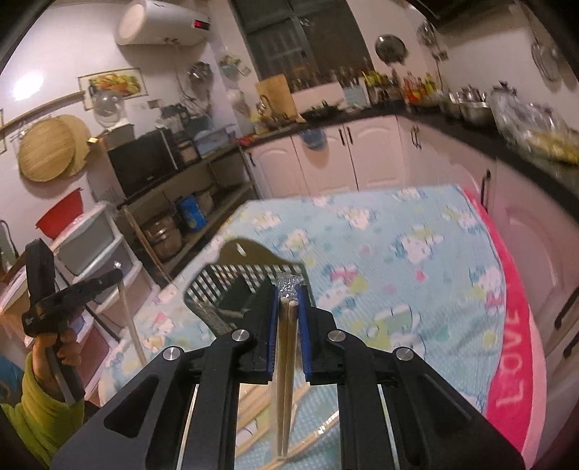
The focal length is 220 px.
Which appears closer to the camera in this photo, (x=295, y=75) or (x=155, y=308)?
(x=155, y=308)

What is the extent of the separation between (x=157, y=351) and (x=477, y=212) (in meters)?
0.78

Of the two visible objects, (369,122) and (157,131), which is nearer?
(157,131)

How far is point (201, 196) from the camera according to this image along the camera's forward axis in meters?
1.32

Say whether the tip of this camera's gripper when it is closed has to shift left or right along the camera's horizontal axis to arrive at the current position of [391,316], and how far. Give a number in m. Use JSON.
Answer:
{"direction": "right", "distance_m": 0.151}

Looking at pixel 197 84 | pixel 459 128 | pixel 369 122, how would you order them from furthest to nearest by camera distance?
1. pixel 197 84
2. pixel 369 122
3. pixel 459 128

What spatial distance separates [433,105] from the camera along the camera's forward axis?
803 mm

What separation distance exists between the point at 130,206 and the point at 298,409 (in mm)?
981

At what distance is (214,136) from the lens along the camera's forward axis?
1.49 m

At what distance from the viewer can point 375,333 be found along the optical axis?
274 millimetres

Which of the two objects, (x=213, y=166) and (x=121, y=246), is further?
(x=213, y=166)

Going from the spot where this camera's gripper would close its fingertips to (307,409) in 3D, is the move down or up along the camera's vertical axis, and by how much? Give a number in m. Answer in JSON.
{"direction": "down", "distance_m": 0.175}

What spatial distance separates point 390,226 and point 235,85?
2.16 m

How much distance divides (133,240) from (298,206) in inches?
40.41

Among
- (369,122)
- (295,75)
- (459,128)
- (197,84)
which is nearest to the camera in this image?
(459,128)

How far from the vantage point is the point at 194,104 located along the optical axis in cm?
165.7

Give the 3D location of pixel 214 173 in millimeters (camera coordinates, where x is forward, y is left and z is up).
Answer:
(1908, 673, 594)

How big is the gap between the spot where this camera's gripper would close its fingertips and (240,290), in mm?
203

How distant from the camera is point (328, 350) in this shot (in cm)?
7.2

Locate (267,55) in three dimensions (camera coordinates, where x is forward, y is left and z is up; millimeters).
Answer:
(1775, 211, 1950)

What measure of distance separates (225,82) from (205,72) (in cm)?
24.4

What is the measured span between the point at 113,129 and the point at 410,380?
3.875ft

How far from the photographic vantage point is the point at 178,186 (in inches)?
60.70

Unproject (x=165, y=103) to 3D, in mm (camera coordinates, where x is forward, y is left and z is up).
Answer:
(1358, 991, 1094)

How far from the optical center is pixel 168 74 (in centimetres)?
131.8

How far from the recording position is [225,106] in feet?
5.80

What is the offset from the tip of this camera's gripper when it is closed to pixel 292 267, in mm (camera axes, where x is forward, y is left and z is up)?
(153, -5, -1)
